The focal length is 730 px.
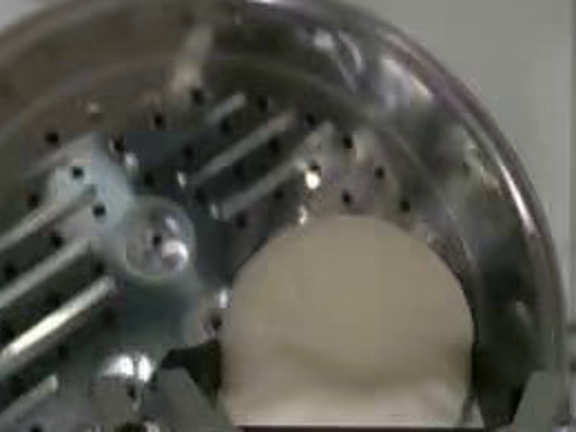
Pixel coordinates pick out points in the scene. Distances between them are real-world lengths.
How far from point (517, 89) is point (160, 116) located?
1.117ft

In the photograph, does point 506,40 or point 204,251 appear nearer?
point 204,251

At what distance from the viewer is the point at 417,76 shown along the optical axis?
337 millimetres

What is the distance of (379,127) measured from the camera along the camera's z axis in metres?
0.394

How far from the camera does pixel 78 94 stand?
37.4 centimetres

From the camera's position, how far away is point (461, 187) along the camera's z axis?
0.367 metres

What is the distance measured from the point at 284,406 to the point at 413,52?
186mm

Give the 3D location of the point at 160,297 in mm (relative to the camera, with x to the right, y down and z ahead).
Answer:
(-62, 40, 360)

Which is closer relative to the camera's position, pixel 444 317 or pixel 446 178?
pixel 444 317

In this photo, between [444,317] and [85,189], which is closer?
[444,317]

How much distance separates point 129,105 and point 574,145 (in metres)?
0.387

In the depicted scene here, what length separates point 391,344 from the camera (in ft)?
0.708

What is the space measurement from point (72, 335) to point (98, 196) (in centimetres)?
6.9

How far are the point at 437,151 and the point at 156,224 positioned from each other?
148 mm

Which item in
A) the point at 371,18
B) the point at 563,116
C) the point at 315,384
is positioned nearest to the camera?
the point at 315,384

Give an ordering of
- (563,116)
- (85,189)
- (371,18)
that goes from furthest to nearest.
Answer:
(563,116)
(85,189)
(371,18)

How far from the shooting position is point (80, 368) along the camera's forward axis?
34.7cm

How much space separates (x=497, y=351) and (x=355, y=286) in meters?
0.153

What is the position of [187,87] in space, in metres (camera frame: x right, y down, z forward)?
(-0.054, -0.069, 0.389)

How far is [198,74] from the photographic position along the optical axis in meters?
0.390

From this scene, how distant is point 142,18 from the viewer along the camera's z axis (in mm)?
341

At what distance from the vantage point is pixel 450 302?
9.00 inches

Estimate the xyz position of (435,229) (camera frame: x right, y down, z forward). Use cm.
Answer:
(8.0, 0.7, 38.9)
